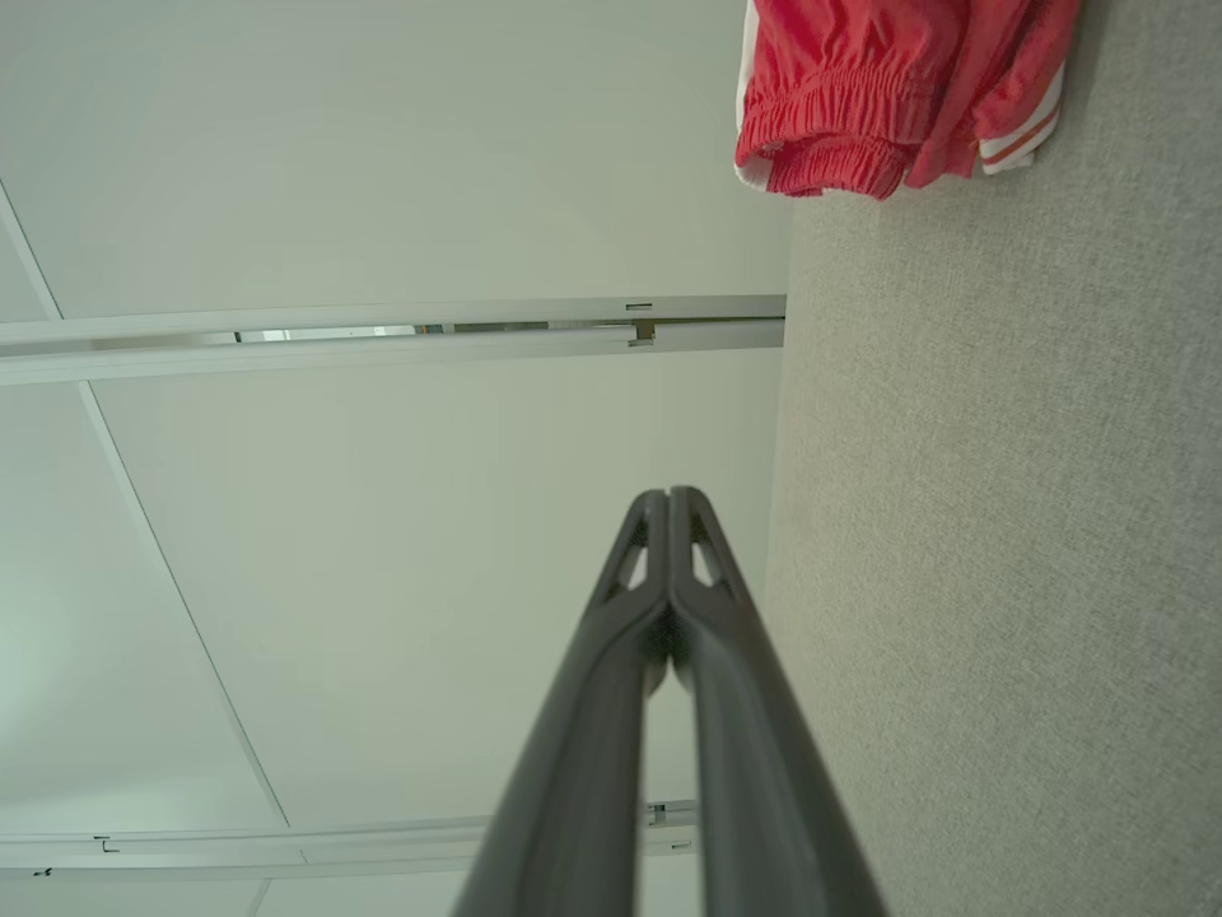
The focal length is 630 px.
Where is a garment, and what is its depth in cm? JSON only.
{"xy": [895, 87], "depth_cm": 19.2}
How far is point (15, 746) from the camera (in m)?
1.090
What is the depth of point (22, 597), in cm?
94.3
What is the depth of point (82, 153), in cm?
71.3
